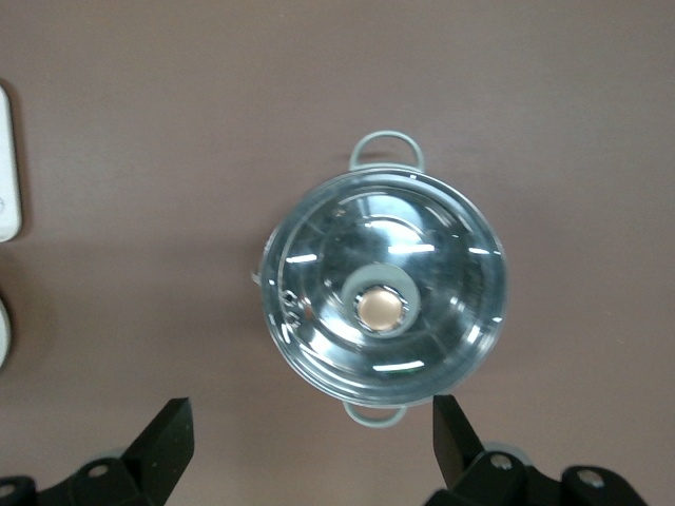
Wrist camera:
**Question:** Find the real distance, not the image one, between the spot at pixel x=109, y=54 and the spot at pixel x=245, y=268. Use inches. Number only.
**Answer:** 12.8

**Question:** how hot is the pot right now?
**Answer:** Can't tell from a photo

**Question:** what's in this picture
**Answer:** A top-down view of a two-handled pot with a clear lid on a plain brownish surface, with black gripper fingers at the bottom and parts of white objects at the left edge.

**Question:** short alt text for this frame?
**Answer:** Pot with glass lid, seen from above

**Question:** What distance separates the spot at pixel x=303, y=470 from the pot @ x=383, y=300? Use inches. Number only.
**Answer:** 14.9

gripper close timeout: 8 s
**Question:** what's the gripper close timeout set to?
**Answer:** 8 s

